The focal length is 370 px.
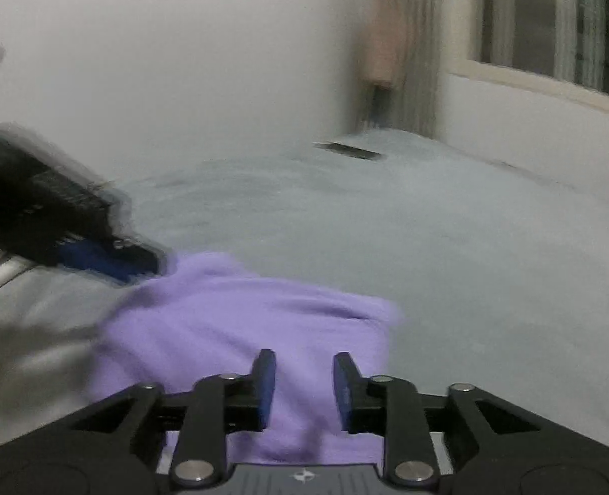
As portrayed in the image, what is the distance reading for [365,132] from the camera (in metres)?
1.377

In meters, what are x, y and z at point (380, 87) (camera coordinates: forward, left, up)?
(2.304, -0.501, 1.073)

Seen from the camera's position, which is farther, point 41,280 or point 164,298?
point 41,280

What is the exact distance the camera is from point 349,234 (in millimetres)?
440

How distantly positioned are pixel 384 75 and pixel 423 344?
2160 mm

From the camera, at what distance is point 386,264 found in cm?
37.7

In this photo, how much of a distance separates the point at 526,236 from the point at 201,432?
0.578m

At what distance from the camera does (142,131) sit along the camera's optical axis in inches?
51.21

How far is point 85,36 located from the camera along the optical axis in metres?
0.975

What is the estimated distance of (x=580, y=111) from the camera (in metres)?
1.803

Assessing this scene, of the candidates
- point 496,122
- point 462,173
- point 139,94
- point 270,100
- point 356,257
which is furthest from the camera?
point 496,122

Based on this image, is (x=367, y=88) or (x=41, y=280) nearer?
(x=41, y=280)

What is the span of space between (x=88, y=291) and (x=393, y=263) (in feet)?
0.964

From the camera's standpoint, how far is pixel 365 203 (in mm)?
567

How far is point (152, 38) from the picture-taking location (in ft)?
3.923

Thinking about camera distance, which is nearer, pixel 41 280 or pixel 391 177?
pixel 41 280

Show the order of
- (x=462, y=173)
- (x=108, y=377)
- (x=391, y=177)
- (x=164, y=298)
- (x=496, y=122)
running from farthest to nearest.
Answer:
(x=496, y=122) > (x=462, y=173) > (x=391, y=177) > (x=164, y=298) > (x=108, y=377)

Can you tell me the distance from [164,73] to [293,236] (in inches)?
48.48

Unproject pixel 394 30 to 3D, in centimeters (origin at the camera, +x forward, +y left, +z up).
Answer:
(201.4, -56.0, 136.2)

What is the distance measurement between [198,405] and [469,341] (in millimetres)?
241

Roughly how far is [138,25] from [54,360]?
137.6cm

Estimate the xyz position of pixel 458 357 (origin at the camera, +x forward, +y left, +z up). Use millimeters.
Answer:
(244, -110, -78)

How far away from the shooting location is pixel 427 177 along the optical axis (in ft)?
2.633
